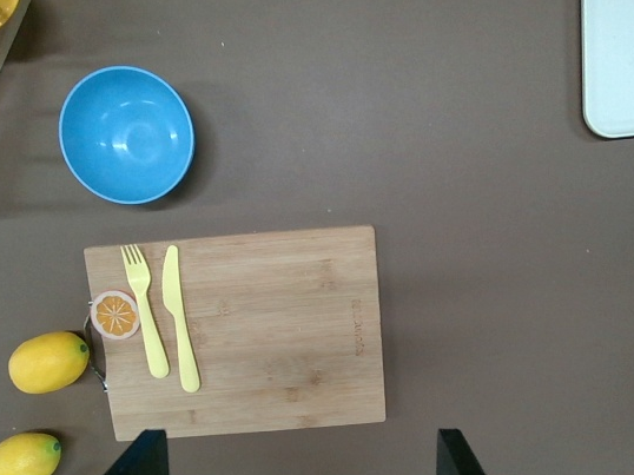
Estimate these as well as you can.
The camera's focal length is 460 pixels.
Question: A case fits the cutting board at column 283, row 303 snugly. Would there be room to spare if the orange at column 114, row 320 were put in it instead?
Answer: yes

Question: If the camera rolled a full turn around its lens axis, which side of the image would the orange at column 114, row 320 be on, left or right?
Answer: left

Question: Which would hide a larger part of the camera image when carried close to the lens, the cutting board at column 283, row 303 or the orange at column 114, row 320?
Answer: the cutting board

